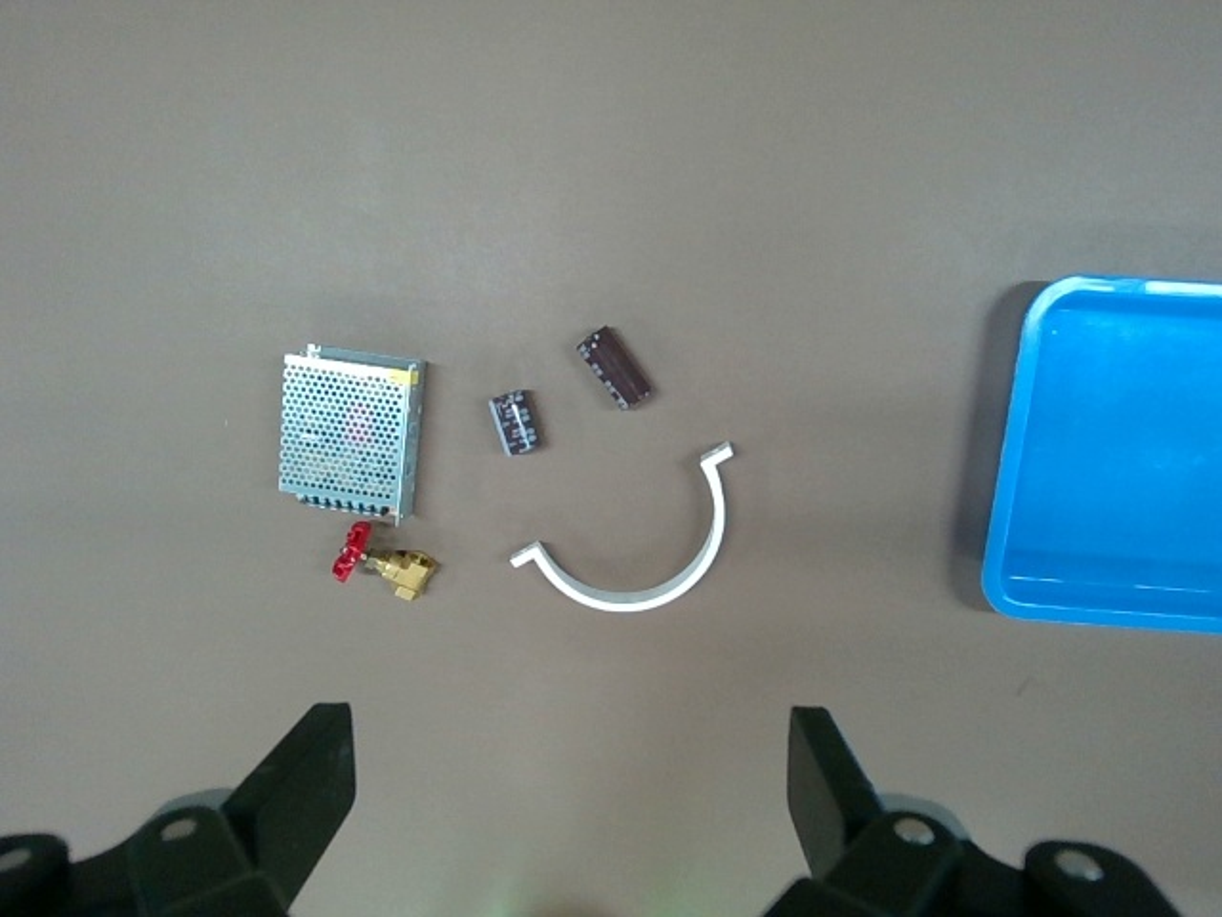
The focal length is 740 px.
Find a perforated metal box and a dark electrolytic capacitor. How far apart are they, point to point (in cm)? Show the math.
Perforated metal box: pixel (350, 409), depth ≈ 56.9 cm
Dark electrolytic capacitor: pixel (604, 352), depth ≈ 56.9 cm
Offset across the image ≈ 20.1 cm
Depth offset = 56.9 - 56.9 = 0.0 cm
Straight-line distance = √(offset across the image² + depth offset²) = √(20.1² + 0.0²) = 20.1 cm
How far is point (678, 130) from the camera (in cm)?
54.9
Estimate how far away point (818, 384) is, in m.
0.580
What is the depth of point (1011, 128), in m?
0.536
